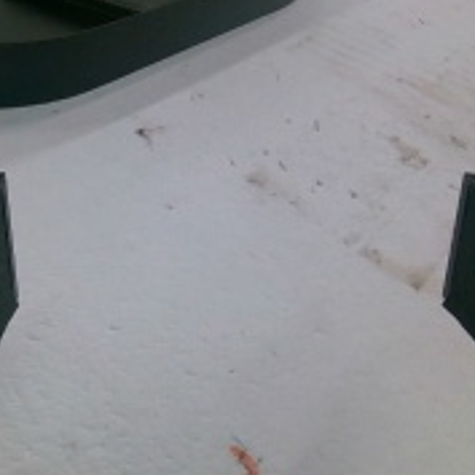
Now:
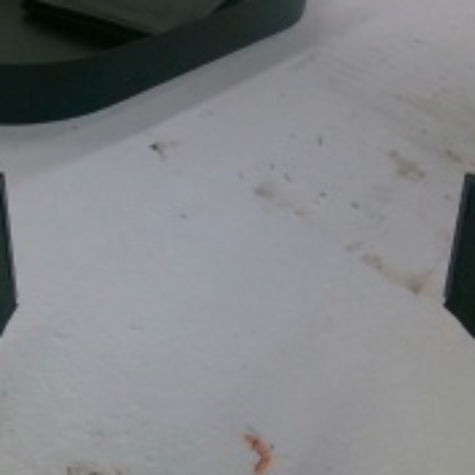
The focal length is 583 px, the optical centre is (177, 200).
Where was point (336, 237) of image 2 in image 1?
[333, 229]
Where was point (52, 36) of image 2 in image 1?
[35, 14]
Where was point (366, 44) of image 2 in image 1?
[366, 24]
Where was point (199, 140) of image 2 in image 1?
[189, 125]
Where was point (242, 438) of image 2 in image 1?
[228, 451]
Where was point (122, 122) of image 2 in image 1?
[106, 105]
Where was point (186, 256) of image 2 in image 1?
[171, 249]
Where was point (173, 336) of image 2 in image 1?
[155, 338]
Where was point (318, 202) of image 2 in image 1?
[313, 191]
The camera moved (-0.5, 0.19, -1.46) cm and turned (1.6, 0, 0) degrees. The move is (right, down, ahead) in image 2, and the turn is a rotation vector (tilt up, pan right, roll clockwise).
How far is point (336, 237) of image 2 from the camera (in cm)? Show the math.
Same point in image 1: (333, 229)
Lens distortion: small
Without the rotation = (333, 229) rotated by (-1.6, 0, 0) degrees = (333, 245)
Disparity in y = 245 - 237 = 8 px, too small to triangulate
Depth by eye ≈ 23.2 cm
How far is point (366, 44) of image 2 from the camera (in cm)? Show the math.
Same point in image 1: (366, 24)
Lens distortion: small
Without the rotation = (366, 24) rotated by (-1.6, 0, 0) degrees = (364, 42)
Disparity in x = 364 - 366 = -2 px, too small to triangulate
Depth by eye ≈ 39.8 cm
